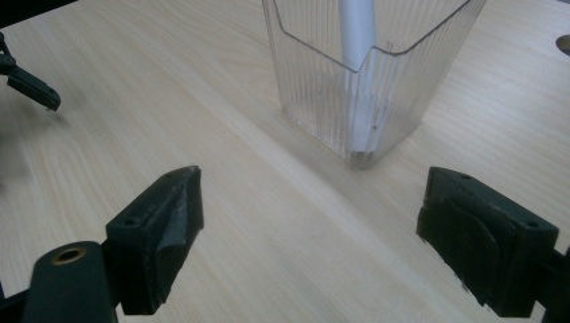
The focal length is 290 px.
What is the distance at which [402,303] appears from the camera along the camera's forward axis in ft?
0.562

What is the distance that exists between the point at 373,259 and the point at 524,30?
0.322 metres

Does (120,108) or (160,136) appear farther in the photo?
(120,108)

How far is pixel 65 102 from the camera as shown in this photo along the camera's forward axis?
29.7 cm

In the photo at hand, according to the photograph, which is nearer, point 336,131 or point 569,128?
point 336,131

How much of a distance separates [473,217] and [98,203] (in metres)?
0.245

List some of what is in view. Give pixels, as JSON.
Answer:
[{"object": "ribbed clear holder", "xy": [363, 88]}]

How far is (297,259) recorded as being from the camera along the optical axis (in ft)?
0.624

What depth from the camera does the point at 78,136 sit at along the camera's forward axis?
0.268m

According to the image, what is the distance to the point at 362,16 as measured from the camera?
19.6 cm

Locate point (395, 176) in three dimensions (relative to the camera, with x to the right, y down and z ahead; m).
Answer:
(0.084, 0.012, 0.221)

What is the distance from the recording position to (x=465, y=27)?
0.167 meters

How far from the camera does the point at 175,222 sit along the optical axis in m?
0.079

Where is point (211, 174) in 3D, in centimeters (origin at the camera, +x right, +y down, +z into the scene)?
(-5.8, 1.0, 23.3)

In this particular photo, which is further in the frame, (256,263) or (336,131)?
(336,131)

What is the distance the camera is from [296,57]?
19.7 centimetres

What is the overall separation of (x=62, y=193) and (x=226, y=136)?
0.452ft

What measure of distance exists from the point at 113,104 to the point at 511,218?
0.325m
